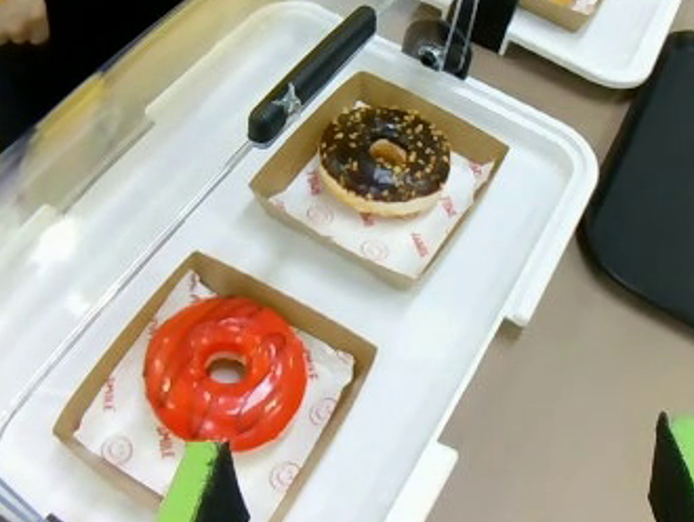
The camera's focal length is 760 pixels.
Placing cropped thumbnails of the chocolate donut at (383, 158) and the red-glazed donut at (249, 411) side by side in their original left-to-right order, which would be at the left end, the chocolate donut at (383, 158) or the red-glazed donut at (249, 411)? The red-glazed donut.
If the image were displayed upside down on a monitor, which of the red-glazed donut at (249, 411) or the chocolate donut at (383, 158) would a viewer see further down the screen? The chocolate donut.
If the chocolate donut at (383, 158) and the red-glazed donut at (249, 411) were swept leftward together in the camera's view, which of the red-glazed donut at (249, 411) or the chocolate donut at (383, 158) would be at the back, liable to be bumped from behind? The chocolate donut.
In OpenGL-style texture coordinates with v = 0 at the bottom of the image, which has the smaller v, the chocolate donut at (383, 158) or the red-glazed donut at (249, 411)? The red-glazed donut.
